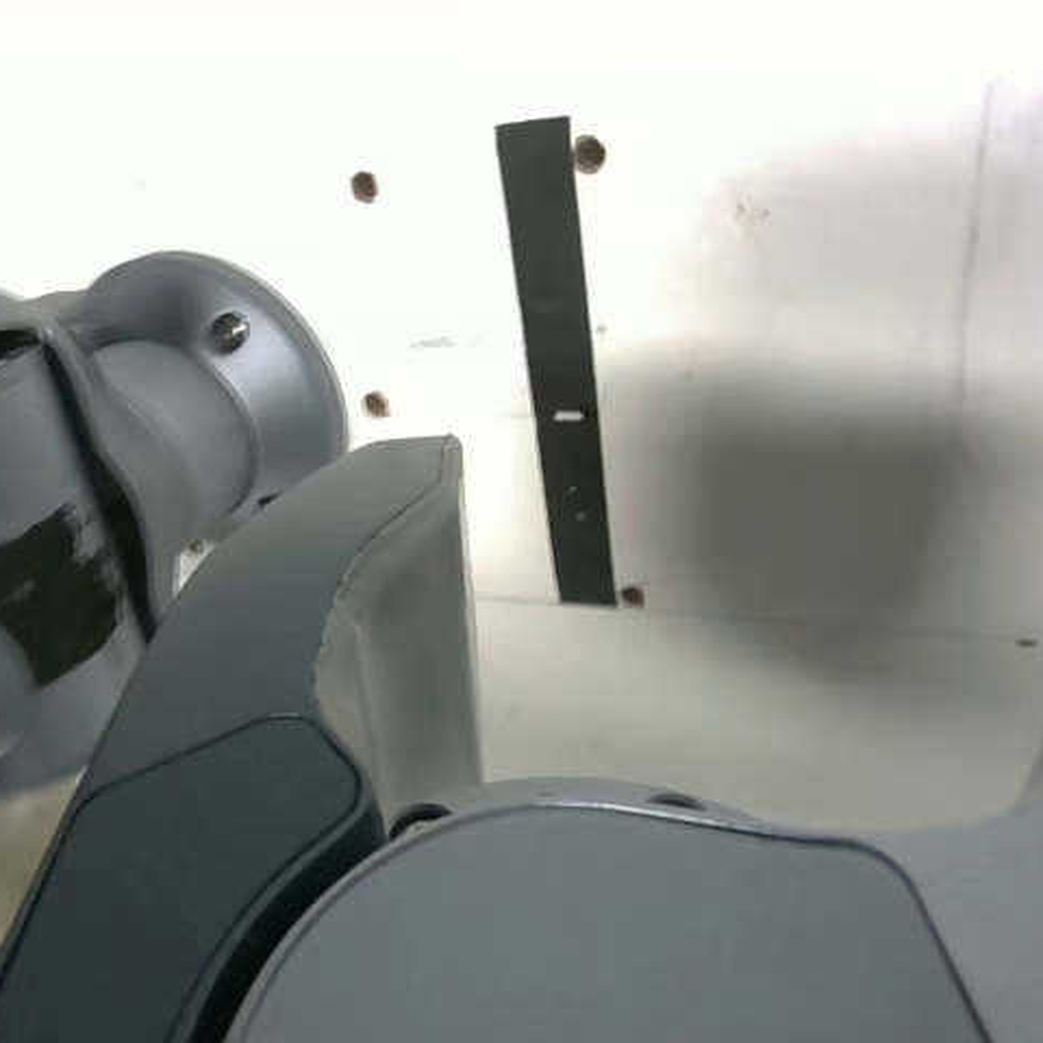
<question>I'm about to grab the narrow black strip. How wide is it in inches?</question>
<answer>0.7 in</answer>
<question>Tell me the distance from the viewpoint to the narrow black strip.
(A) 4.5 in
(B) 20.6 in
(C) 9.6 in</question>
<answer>(C)</answer>
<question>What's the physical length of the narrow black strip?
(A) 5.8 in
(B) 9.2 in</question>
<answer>(A)</answer>
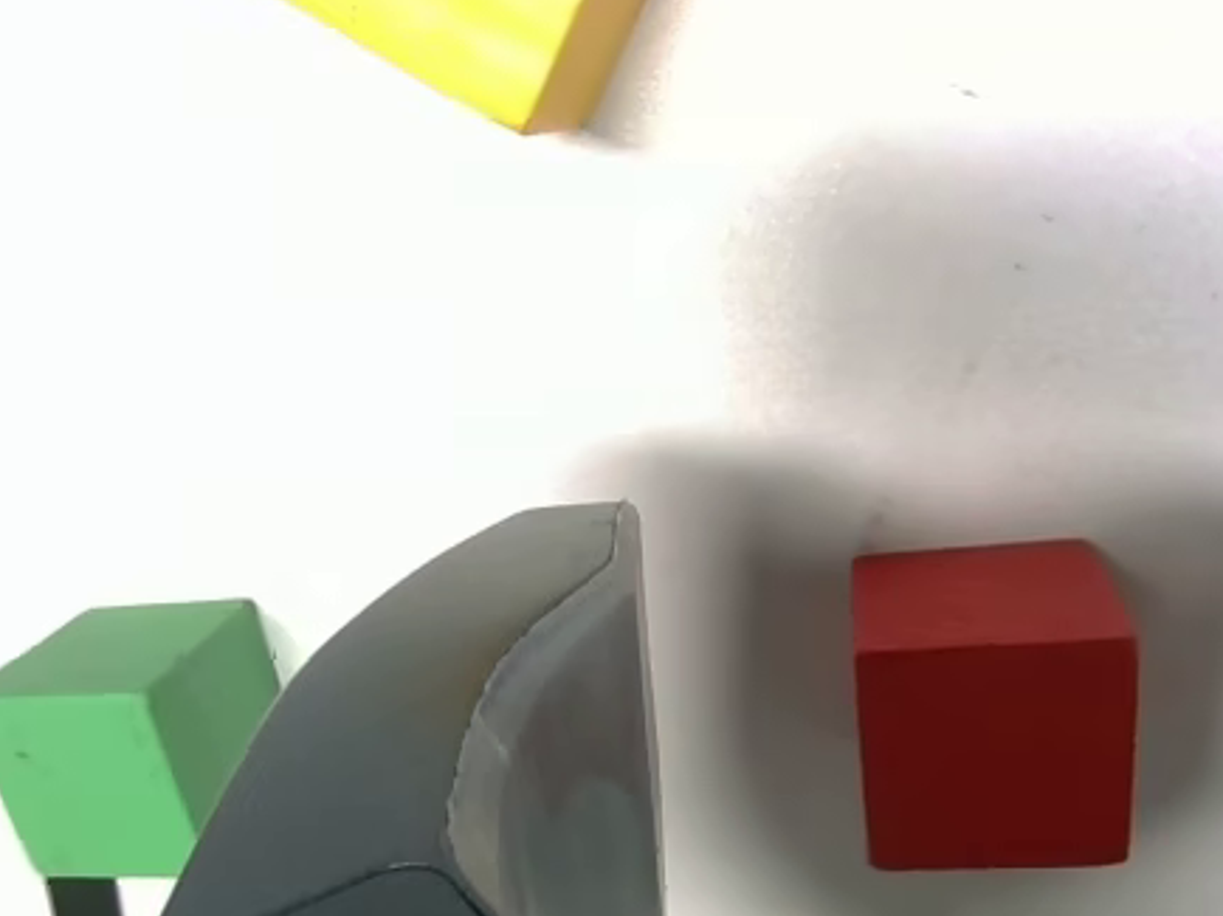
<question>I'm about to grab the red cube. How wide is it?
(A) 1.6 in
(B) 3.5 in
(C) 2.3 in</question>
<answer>(A)</answer>
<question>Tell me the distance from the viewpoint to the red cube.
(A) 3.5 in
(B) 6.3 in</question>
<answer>(B)</answer>
